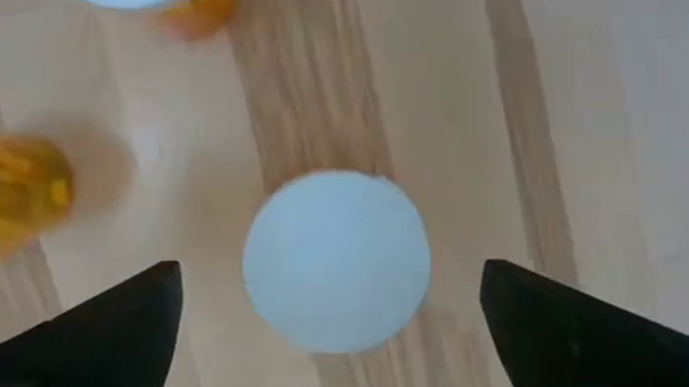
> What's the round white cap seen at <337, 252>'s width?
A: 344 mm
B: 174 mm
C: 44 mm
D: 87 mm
C
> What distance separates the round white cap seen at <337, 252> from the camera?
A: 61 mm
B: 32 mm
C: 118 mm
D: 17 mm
C
